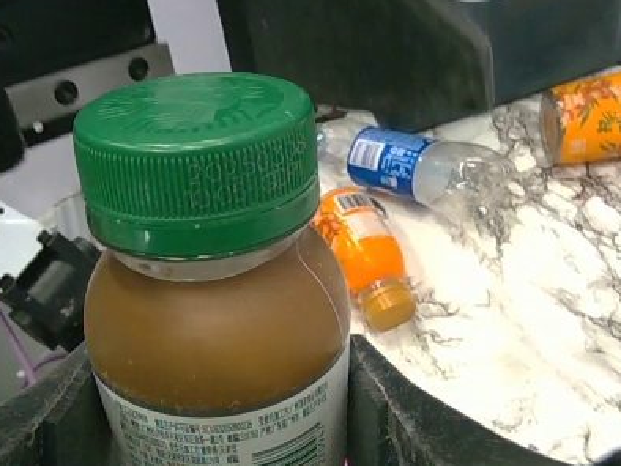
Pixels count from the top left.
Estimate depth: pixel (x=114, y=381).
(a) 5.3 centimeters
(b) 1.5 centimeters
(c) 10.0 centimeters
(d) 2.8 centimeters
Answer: (c)
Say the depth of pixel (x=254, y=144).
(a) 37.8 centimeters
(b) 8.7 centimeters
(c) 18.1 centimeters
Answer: (b)
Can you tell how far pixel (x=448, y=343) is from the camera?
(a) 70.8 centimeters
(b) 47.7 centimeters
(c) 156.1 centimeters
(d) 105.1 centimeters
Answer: (b)
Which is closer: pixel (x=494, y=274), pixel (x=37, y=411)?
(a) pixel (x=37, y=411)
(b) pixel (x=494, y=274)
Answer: (a)
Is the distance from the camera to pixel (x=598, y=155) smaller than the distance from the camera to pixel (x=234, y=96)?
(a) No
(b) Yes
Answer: (a)
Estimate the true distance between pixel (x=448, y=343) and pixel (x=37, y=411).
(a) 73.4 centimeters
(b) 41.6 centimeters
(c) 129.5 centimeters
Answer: (b)
